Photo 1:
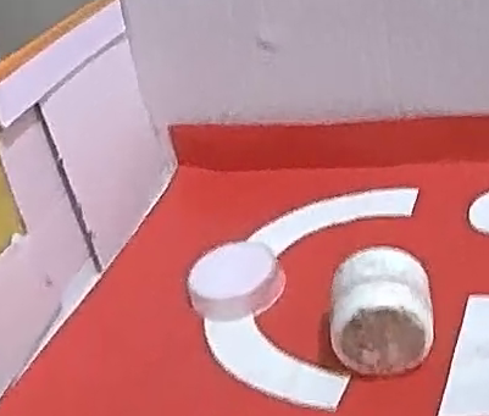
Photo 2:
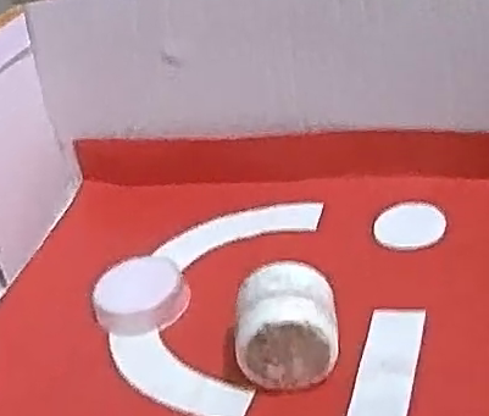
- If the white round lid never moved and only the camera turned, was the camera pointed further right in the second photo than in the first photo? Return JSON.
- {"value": "yes"}
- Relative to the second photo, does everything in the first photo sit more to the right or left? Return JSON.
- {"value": "right"}
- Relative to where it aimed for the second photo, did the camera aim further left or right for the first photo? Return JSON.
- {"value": "left"}
